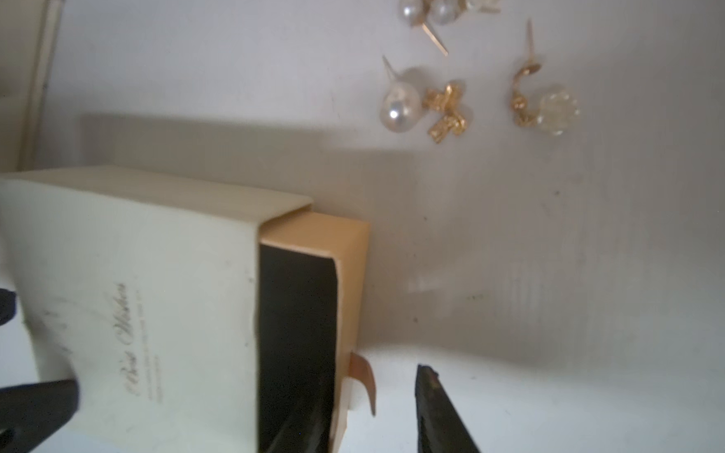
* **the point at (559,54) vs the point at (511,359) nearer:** The point at (559,54).
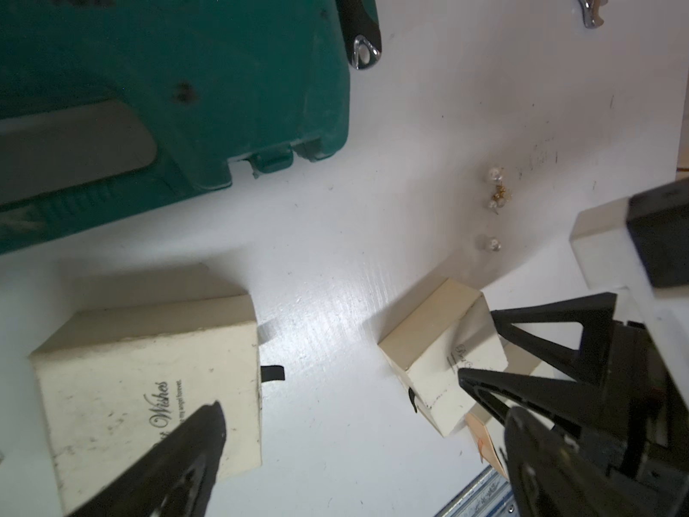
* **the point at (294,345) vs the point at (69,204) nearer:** The point at (69,204).
